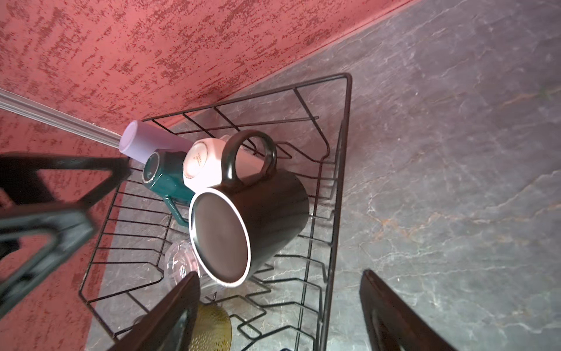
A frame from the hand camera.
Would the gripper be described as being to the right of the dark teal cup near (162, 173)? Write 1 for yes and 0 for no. 1
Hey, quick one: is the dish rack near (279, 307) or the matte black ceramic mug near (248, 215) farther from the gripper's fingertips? the dish rack
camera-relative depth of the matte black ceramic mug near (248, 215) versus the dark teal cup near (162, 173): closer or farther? closer
